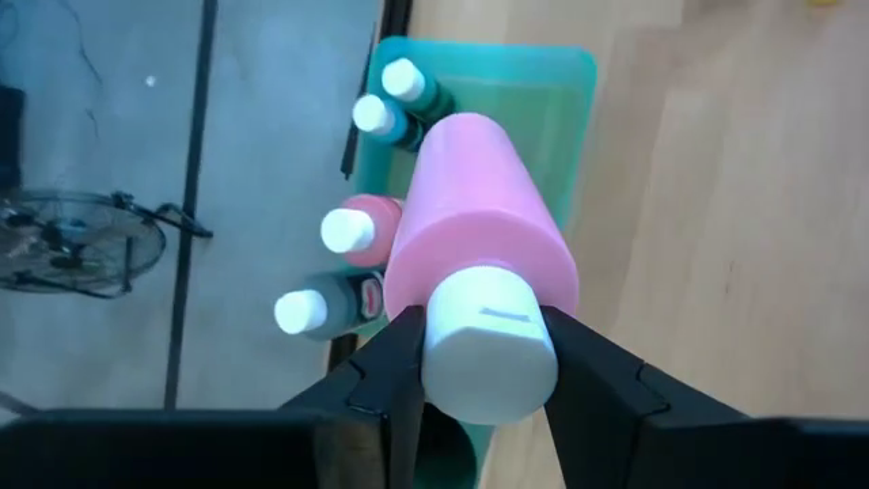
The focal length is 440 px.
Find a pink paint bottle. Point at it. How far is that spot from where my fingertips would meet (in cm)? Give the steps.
Where the fingertips would meet: pixel (479, 325), depth: about 11.0 cm
Pink paint bottle: pixel (481, 265), depth: about 10.7 cm
Forward = object depth - fingertip depth = 10.7 - 11.0 = -0.3 cm
Right of the fingertips: about 0.0 cm
Down from the fingertips: about -1.5 cm
Distance = sqrt(forward^2 + right^2 + down^2) = sqrt((-0.3)^2 + 0.0^2 + (-1.5)^2) = 1.5 cm
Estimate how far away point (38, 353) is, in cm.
203.9
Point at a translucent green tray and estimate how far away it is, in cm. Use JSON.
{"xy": [520, 83], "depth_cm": 39.2}
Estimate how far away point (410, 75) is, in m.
0.325
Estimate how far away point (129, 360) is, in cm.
181.6
